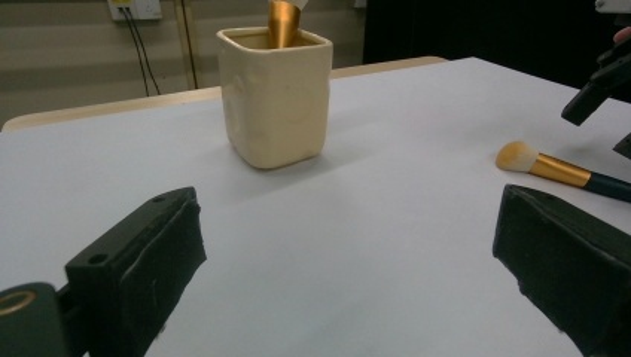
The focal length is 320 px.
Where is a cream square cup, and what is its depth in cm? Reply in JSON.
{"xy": [274, 79], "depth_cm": 24.6}
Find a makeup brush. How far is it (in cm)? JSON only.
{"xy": [520, 159], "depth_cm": 31.1}
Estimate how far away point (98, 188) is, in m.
0.27
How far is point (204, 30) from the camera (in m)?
1.40
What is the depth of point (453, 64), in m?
0.64
